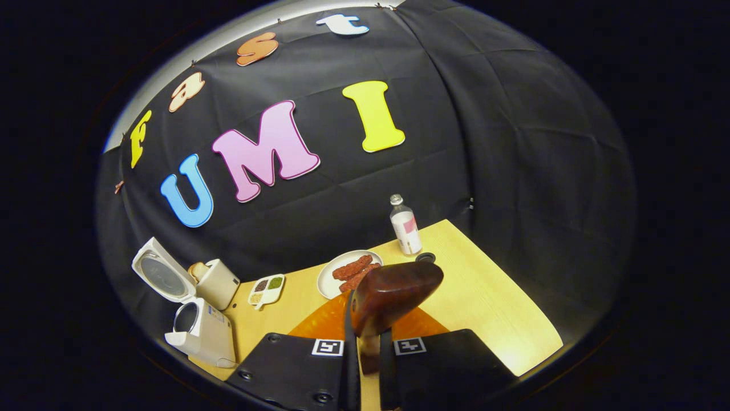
> Can you tell how far the wooden spoon seen at (393, 294) is from the camera, in centimeters? Use a full sentence.
The distance from the camera to the wooden spoon seen at (393, 294) is 5.7 cm.
> Check whether the spot at pixel (251, 254) lies at a greater depth than the spot at pixel (336, 332).
yep
> Compute the depth of the spot at pixel (325, 150) in camera coordinates. [centimeters] Use a full sentence.
The camera's distance to the spot at pixel (325, 150) comes out to 58.6 cm.
> Find which of the spot at pixel (451, 210) and the spot at pixel (347, 138) lies farther from the camera. Use a full sentence.
Out of the spot at pixel (451, 210) and the spot at pixel (347, 138), the one further from the camera is the spot at pixel (451, 210).
> Let me know whether the spot at pixel (305, 146) is farther from the camera than 70 cm.
nope
